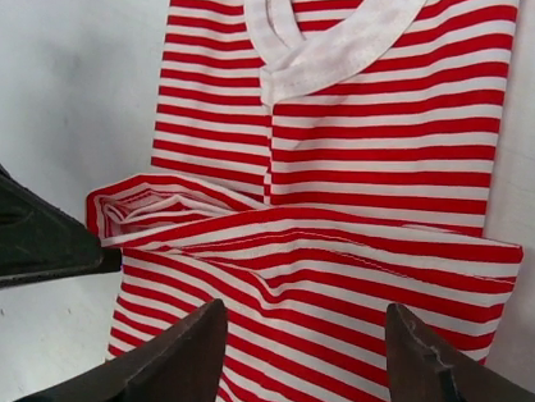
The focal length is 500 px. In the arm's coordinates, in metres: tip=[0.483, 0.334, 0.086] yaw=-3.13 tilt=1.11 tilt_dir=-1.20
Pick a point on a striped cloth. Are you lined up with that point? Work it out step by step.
Striped cloth: at (334, 76)
Where the gripper would land, going straight down: (379, 315)
Error right in the picture ~ -0.019 m
Error up in the picture ~ 0.097 m
Picture right, in the arm's axes = (cos(yaw), sin(yaw)) = (cos(-3.13), sin(-3.13)) = (-1.000, -0.012)
Picture up, in the arm's axes = (-sin(yaw), cos(yaw)) = (0.012, -1.000)
Move = error right * picture right + error up * picture up = -0.019 * (-1.000, -0.012) + 0.097 * (0.012, -1.000) = (0.020, -0.097) m
Goal = tip + move = (0.483, 0.334) + (0.020, -0.097) = (0.503, 0.237) m
Length of the move = sqrt(0.020**2 + (-0.097)**2) = 0.099 m
Lined up (within 0.02 m)? 0.099 >= 0.02, so no
